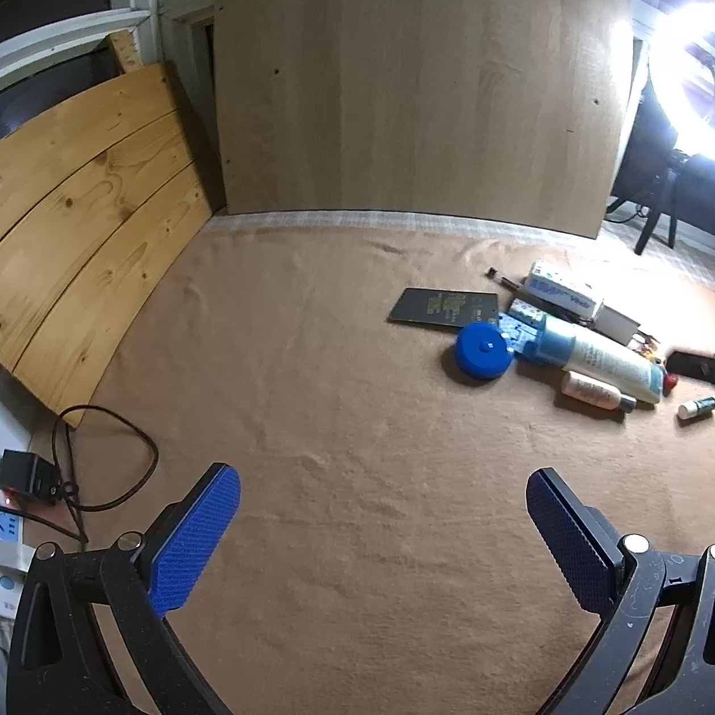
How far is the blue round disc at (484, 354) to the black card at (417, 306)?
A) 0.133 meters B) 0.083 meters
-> B
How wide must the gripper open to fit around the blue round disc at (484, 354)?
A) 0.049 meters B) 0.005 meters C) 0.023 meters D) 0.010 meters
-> A
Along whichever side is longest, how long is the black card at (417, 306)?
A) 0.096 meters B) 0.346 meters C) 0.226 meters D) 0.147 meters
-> A
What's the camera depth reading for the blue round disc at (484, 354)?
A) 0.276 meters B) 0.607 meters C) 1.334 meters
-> A
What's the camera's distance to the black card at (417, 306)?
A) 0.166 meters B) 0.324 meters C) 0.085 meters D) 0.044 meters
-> B
